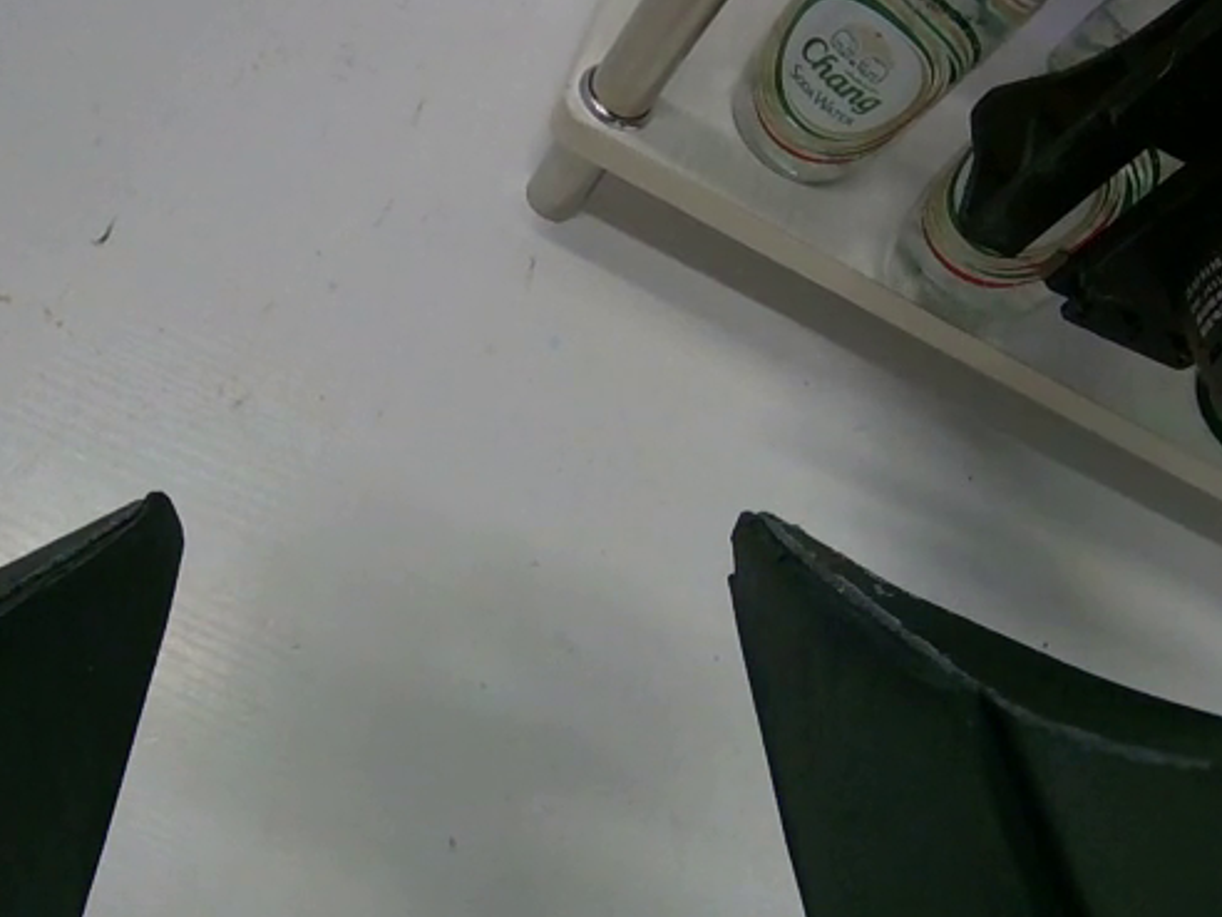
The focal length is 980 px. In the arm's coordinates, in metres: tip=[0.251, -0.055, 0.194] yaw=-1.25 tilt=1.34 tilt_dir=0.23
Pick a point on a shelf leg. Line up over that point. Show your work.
Shelf leg: pixel (562, 182)
Where the gripper would land: (265, 701)
Gap right in the picture ≈ 0.092 m
Gap up in the picture ≈ 0.206 m
Picture right, in the arm's axes = (cos(yaw), sin(yaw)) = (cos(-1.25), sin(-1.25)) = (0.315, -0.949)
Picture up, in the arm's axes = (-sin(yaw), cos(yaw)) = (0.949, 0.315)
Move = gap right · picture right + gap up · picture up = 0.092 · (0.315, -0.949) + 0.206 · (0.949, 0.315) = (0.224, -0.022) m
New position = tip + move = (0.251, -0.055) + (0.224, -0.022) = (0.475, -0.077) m
Length of the move = √(0.224² + (-0.022)²) = 0.225 m
Lined up before moving (within 0.02 m)? 0.225 ≥ 0.02, so no
